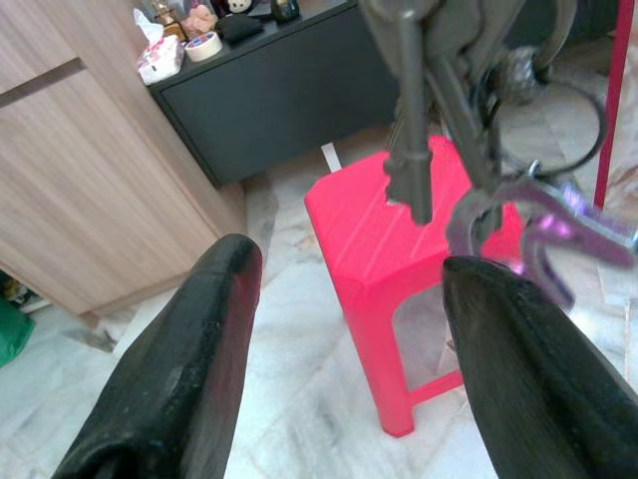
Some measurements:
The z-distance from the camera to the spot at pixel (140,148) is 36.6 inches.
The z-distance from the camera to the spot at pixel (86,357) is 47.8 inches.
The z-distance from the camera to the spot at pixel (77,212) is 39.7 inches.
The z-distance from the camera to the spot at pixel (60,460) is 39.3 inches.
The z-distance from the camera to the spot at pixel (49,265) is 43.3 inches.
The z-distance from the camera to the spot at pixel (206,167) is 45.6 inches.
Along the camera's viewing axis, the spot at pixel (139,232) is 42.4 inches out.
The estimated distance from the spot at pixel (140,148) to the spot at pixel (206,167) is 9.7 inches.
